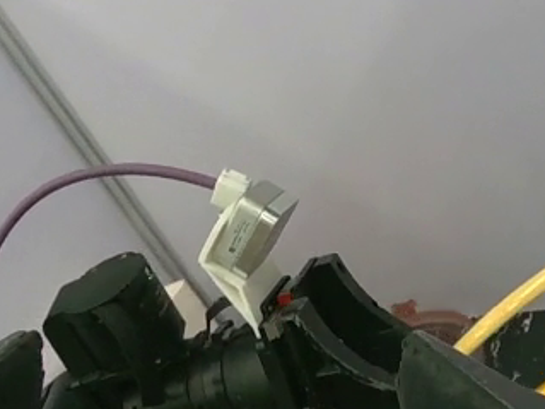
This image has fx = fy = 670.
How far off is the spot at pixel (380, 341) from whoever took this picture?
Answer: Somewhere near 0.383 meters.
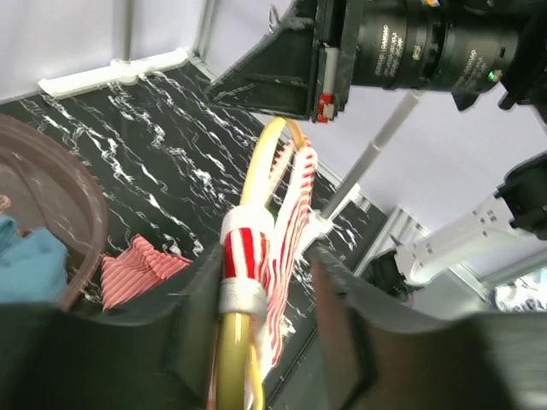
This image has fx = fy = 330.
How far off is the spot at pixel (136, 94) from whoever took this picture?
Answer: Somewhere near 0.777 meters.
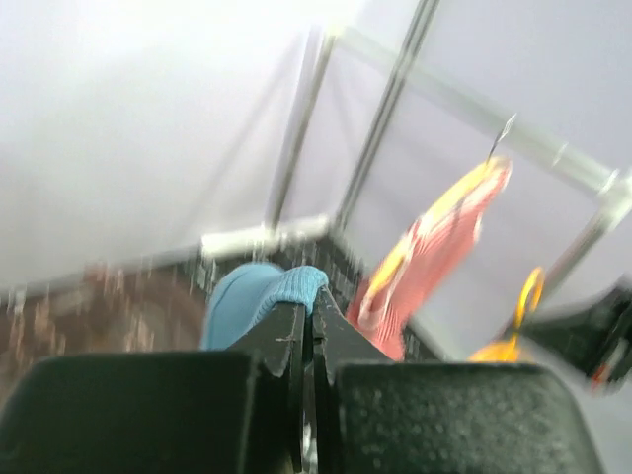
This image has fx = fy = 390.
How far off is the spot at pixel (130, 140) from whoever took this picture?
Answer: Somewhere near 0.667 meters.
